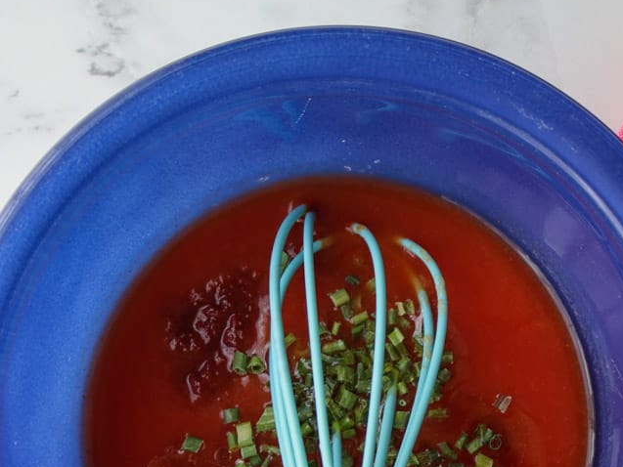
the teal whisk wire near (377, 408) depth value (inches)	17
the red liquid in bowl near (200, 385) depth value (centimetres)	45
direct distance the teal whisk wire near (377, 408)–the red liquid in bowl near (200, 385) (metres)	0.06
